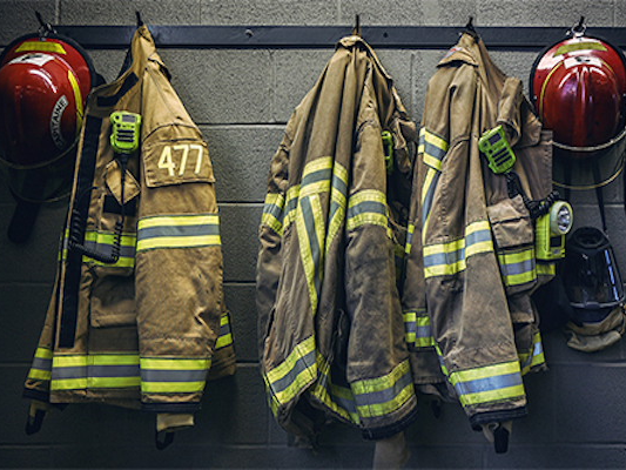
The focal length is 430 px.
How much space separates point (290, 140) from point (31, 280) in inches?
41.3

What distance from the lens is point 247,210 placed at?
4.98ft

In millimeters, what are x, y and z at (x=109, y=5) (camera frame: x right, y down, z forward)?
(-726, -821, 1541)

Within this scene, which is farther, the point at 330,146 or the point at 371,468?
the point at 371,468

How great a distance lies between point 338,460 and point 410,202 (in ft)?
3.04

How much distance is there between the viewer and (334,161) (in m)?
1.21

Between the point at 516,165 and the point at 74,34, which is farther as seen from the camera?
the point at 74,34

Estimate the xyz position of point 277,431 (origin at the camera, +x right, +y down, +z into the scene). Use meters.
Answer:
(-0.12, 0.69, 1.50)

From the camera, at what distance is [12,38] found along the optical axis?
1545mm

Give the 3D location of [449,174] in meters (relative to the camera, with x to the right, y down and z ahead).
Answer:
(0.38, -0.17, 1.19)

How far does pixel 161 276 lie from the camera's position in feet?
3.84

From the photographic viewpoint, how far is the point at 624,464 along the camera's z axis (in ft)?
4.82

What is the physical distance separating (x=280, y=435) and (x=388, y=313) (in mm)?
693

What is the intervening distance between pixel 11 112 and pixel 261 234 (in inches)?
33.7

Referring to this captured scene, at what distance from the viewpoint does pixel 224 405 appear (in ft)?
4.92

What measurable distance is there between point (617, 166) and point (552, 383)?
78 centimetres

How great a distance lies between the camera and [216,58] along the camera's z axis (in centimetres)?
152

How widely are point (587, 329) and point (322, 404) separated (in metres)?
0.94

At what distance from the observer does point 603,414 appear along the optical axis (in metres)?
1.47

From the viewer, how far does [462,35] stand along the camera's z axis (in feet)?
4.49
